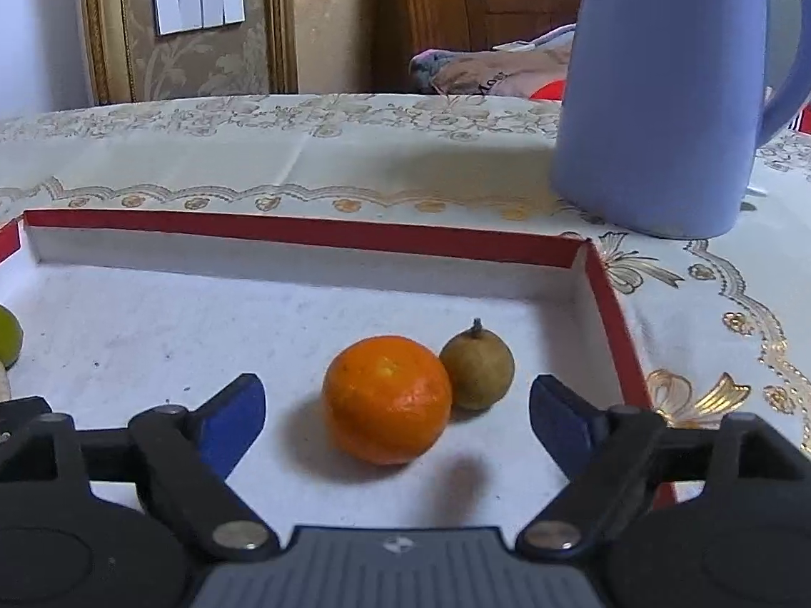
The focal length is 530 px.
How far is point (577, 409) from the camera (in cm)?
10.8
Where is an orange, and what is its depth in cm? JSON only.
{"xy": [388, 399], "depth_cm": 15.9}
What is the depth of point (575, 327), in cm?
23.0
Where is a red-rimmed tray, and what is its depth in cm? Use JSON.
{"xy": [305, 231], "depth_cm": 25.2}
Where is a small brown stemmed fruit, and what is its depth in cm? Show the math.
Position in the image: (477, 374)
Endpoints: (450, 340), (500, 400)
Size in the image = sqrt((500 - 450)**2 + (400 - 340)**2) = 78 px
Real size ~ 2.9 cm
Depth = focal length * real size / size in the image = 530 * 2.9 / 78 = 19.7 cm
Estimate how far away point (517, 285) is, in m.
0.248
